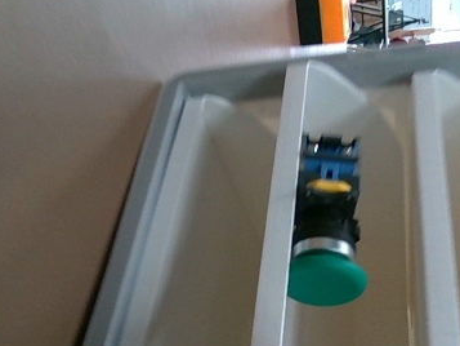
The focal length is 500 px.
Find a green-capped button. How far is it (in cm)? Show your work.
Pixel: (325, 280)
Edges: (289, 278), (366, 278)
Span in the image = 366 − 289 = 77 px
Real span ≈ 3.2 cm
Distance = focal length × real span / span in the image = 500 × 3.2 / 77 = 20.8 cm
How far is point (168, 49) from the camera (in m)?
0.30
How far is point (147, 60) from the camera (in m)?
0.28
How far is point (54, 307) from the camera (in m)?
0.20
